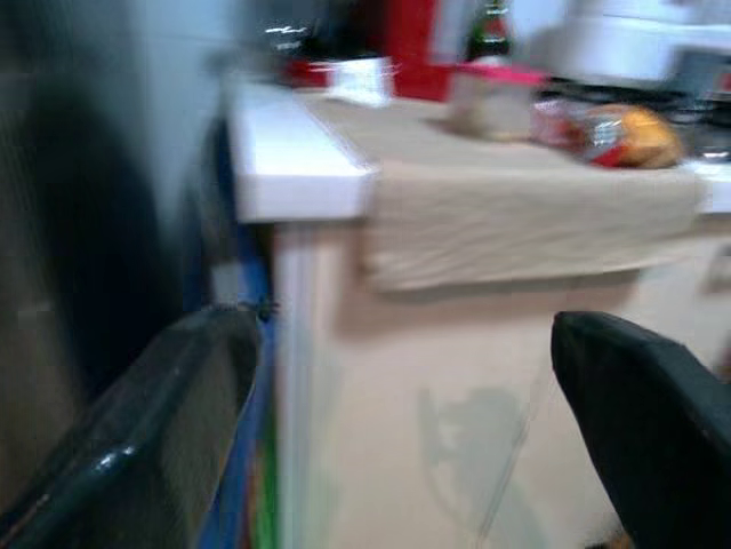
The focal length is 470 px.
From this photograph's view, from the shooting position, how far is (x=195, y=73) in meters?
0.851

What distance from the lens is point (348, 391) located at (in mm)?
472

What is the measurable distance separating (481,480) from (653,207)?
42.0 centimetres

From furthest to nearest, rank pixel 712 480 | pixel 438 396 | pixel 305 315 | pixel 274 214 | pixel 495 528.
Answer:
pixel 495 528
pixel 438 396
pixel 305 315
pixel 274 214
pixel 712 480

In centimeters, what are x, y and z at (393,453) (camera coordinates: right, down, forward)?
(2.7, 21.1, 54.6)

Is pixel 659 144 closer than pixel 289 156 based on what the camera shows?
No

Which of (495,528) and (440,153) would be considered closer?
(440,153)

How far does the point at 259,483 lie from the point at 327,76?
0.508m

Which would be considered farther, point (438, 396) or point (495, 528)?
point (495, 528)

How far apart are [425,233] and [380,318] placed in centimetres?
10.3

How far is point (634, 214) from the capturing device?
42.7 centimetres

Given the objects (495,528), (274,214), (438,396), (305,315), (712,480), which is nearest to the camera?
(712,480)

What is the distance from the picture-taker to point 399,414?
1.683 ft

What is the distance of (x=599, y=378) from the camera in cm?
8.3

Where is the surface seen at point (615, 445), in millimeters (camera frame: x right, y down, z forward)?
(42, 29, 79)

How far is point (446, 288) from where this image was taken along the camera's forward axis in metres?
0.439

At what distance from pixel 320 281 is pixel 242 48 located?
0.650m

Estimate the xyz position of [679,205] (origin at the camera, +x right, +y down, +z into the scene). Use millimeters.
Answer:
(292, -65, 438)

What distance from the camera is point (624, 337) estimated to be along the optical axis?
78 millimetres

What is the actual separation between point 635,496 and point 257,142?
14.00 inches

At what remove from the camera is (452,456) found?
0.587m

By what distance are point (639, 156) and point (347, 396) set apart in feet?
1.183

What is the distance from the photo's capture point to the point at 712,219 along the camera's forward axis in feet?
1.638
